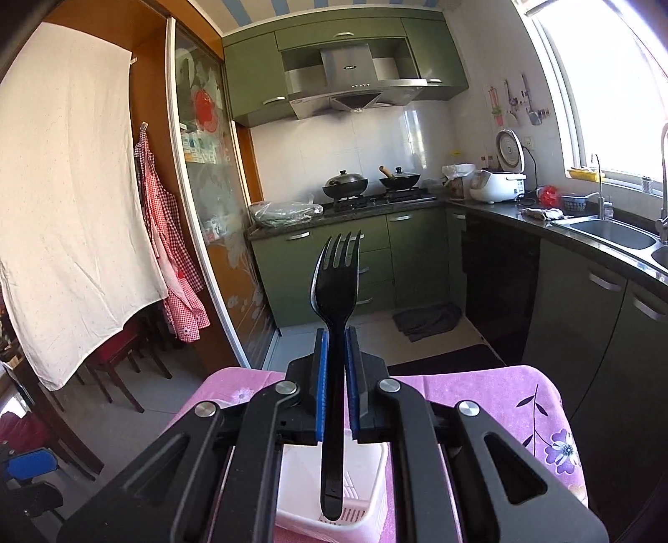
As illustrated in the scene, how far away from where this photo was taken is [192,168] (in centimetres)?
102.7

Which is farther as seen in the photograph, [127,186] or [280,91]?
[280,91]

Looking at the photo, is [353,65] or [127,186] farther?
[353,65]

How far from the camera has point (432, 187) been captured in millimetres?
1867

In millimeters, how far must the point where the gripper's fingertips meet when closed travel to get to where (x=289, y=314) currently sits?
1727

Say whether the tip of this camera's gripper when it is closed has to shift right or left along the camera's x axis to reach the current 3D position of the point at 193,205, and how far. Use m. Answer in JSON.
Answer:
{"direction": "left", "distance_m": 0.600}

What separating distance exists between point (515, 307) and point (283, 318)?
4.864 ft

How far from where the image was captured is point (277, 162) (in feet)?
6.30

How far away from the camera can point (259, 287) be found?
1.72 meters

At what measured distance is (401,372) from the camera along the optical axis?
4.227 ft

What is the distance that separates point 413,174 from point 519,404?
5.458 ft

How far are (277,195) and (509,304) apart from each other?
180.3cm

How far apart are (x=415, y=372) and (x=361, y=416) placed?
1361 millimetres

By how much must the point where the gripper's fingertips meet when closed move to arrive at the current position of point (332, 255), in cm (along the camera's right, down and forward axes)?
(-0.1, -4.7, 0.1)

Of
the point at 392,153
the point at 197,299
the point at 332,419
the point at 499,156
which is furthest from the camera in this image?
the point at 392,153

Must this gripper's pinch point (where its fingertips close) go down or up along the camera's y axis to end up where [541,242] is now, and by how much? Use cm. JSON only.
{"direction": "up", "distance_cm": 15.1}

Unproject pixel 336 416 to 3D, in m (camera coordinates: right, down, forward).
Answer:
(0.002, 0.051, 0.084)

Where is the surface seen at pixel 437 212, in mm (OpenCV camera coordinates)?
(673, -401, 1514)

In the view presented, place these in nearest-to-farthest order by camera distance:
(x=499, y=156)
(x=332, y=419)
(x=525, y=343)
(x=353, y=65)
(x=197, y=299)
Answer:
(x=332, y=419), (x=525, y=343), (x=197, y=299), (x=499, y=156), (x=353, y=65)

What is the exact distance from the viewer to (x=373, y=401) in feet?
0.25

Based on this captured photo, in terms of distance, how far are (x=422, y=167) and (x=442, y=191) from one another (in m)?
0.35

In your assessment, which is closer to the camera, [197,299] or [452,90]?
[197,299]

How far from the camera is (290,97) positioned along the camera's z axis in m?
1.32

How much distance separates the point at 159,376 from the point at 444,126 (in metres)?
3.10

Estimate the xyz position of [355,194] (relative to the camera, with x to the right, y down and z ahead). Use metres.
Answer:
(0.159, -0.560, 1.702)

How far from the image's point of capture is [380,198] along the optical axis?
1705 mm

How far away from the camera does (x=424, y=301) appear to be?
176.6cm
